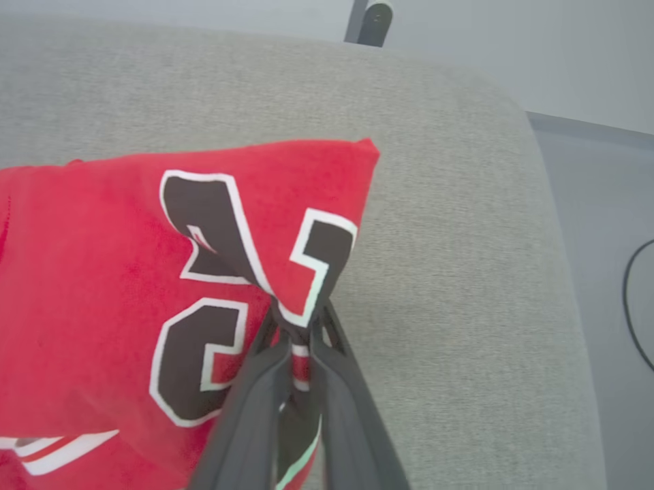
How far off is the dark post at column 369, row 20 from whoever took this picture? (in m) approx. 0.54 metres
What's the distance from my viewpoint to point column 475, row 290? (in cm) approx. 25 centimetres
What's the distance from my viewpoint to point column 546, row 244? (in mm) approx. 280 millimetres
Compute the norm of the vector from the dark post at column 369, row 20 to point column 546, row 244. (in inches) approx. 18 inches
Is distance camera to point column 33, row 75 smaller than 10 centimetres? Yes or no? no
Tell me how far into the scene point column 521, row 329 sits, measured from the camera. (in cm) approx. 25 centimetres
